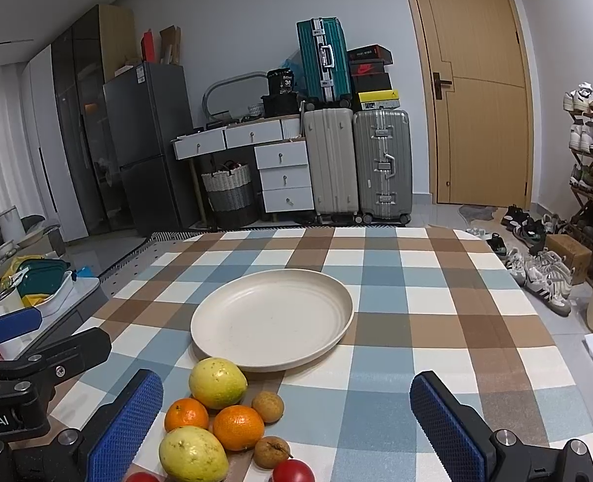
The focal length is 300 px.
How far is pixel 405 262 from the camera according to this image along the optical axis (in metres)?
0.480

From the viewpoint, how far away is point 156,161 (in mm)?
2079

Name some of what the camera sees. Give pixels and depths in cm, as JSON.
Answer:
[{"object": "cream plate", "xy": [322, 289], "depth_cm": 40.3}]

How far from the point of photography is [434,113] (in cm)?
197.8

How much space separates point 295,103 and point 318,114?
0.697 ft

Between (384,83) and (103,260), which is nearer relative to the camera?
(384,83)

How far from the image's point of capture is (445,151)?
6.800ft

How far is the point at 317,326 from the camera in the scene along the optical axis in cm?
34.6

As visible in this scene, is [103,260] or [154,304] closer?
[154,304]

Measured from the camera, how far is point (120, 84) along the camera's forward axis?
1860 mm

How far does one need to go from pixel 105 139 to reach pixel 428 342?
9.481 ft

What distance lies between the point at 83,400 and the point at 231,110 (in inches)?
93.92

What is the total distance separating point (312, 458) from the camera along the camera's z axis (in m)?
0.190

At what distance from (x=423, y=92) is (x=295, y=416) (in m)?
2.342

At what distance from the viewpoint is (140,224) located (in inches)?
92.59

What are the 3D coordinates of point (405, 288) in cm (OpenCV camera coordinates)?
(15.5, 6.3, 40.6)

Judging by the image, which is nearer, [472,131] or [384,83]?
[384,83]

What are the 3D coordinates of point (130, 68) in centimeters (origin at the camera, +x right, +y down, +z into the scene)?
(-122.5, -139.1, 179.2)
